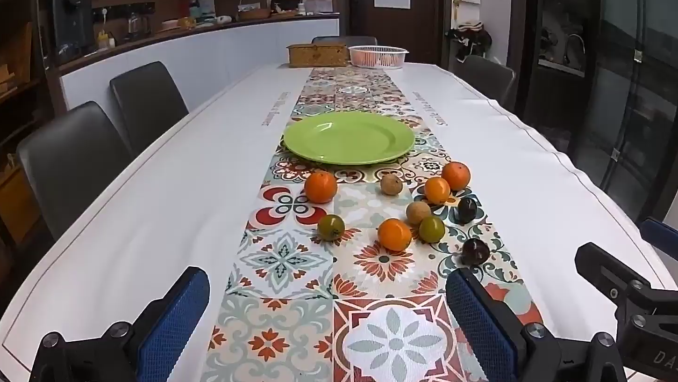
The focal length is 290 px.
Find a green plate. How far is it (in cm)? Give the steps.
Position in the image: (337, 138)
Endpoints: (283, 138), (414, 138)
Apparent span = 414 − 283 = 131 px
Actual span ≈ 21.8 cm
Distance from the camera = focal length × actual span / apparent span = 290 × 21.8 / 131 = 48.3 cm
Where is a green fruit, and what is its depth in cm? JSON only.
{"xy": [430, 227], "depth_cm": 28.1}
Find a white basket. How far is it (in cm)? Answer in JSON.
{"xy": [366, 56], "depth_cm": 111.7}
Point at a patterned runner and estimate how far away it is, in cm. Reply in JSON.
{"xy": [339, 360], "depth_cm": 18.6}
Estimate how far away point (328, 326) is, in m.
0.214
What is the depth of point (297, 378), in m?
0.174
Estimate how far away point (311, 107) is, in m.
0.674
